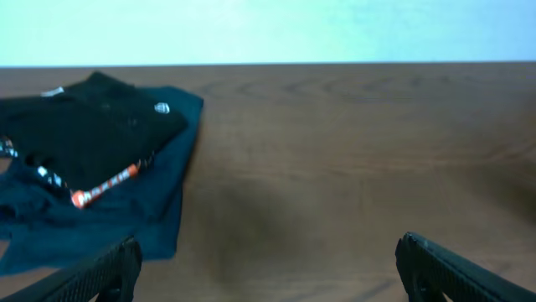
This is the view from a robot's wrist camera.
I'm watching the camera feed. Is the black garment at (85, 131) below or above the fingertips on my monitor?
The black garment at (85, 131) appears above the fingertips in the picture.
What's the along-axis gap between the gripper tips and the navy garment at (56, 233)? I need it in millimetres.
196 millimetres or so.
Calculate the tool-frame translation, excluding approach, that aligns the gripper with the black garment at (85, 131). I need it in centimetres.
Move 24 centimetres to the left and 6 centimetres down.
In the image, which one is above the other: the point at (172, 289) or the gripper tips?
In the image, the gripper tips are above the point at (172, 289).
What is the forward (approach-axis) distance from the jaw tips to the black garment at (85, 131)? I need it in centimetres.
Approximately 26 centimetres.
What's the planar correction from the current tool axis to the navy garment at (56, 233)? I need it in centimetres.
The in-plane displacement from the gripper axis to the navy garment at (56, 233) amounts to 28 centimetres to the left and 18 centimetres down.
